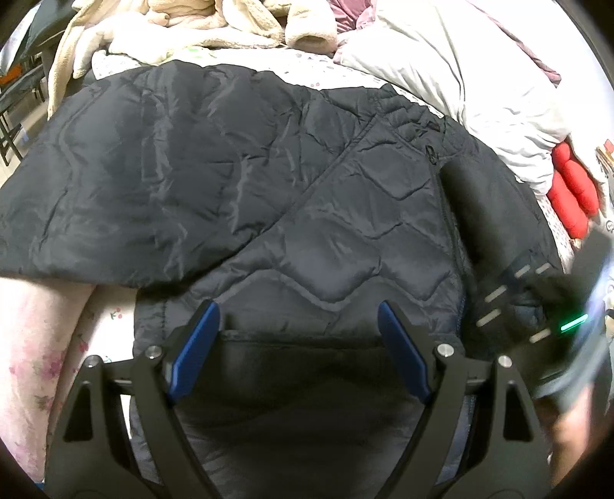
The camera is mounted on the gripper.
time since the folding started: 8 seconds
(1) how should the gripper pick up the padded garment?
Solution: pinch a fold of the fabric gently and lift slowly so it doesn't snag or tear.
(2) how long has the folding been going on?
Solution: 8 seconds
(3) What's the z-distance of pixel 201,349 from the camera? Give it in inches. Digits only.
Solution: 3.4
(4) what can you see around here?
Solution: a black jacket, bedding, a cream fluffy fabric and something red
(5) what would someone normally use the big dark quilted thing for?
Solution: it's a jacket, worn to keep warm.
